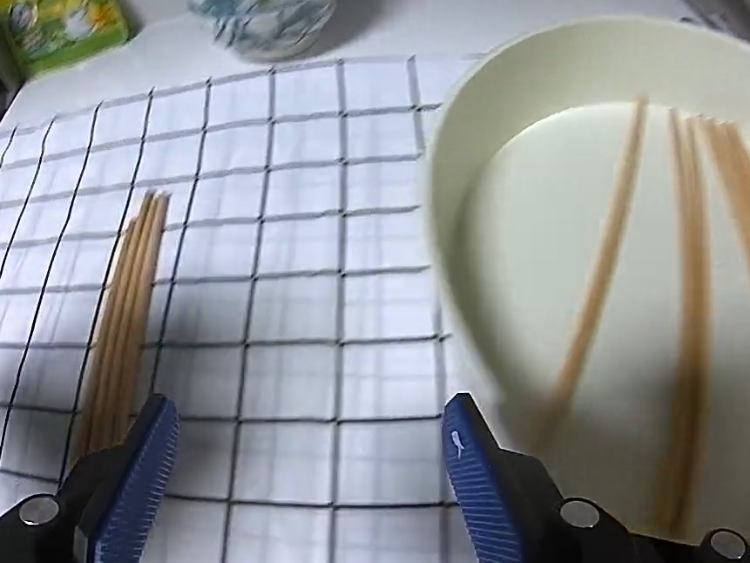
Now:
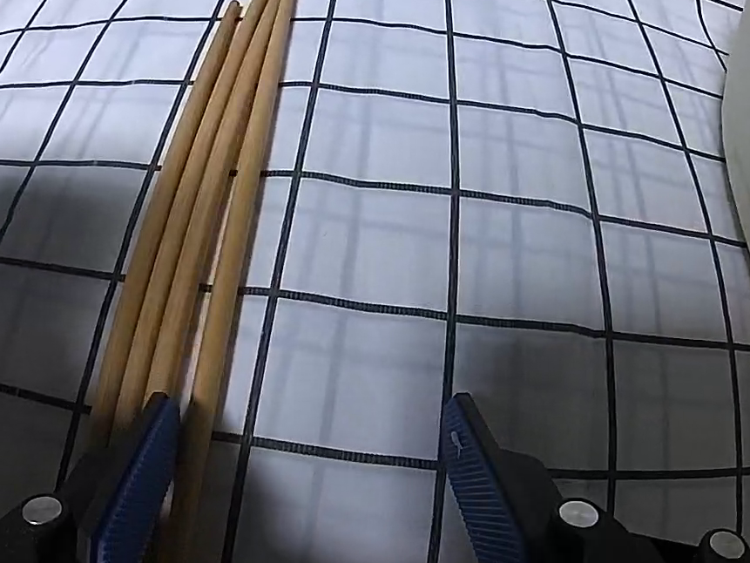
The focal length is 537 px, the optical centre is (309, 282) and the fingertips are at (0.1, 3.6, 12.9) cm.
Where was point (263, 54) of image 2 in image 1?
[142, 261]
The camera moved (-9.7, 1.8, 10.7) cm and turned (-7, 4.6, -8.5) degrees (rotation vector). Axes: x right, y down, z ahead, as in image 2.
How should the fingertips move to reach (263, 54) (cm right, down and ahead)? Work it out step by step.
In image 1: (142, 261)
Lens distortion: large, but it mostly cancels out here
Without the rotation = (142, 261) rotated by (7, -4.6, 8.5) degrees = (101, 164)
Shift in x = 101 - 263 = -162 px
Pixels from centre = 101 - 309 = -208 px
Depth = (focal length * move right - pixels from centre * move ahead) / shift = (537 * (-9.7) - (-208) * 10.7) / (-162) = (-5208.9 - (-2225.6)) / (-162) = -2983.3 / (-162) = 18.4 cm
Right of the camera ~ -1.7 cm
Down from the camera ~ -8.4 cm
Offset = (right, down, depth) - fingertips = (-1.7, -8.4, 18.4) - (0.1, 3.6, 12.9) = (-1.8, -12.0, 5.5) cm
Is that point where the fingertips would close? no
